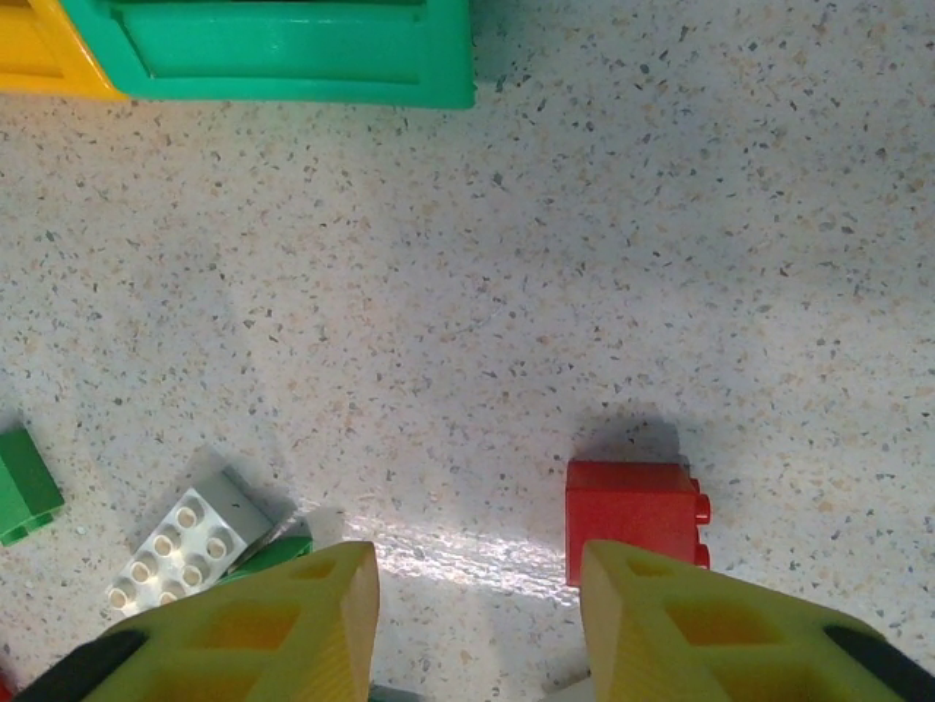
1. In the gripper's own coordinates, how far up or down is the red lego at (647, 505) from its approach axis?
43 millimeters down.
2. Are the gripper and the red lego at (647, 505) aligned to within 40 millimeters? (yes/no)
No.
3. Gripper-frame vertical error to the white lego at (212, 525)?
79 millimeters down.
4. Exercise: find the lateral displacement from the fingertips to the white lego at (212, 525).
99 millimeters left.
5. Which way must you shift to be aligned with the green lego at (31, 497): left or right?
Left.
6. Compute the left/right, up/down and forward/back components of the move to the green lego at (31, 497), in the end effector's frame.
186 millimeters left / 86 millimeters down / 118 millimeters forward.
